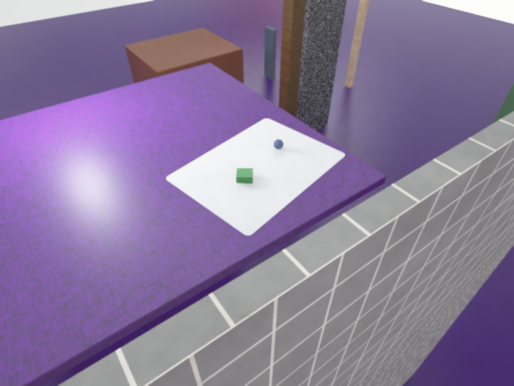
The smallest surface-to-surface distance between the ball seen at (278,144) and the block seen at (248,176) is 0.12 m.
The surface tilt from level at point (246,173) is 1 degree.
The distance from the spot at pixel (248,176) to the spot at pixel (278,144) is 0.16 m.
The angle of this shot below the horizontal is 43 degrees.
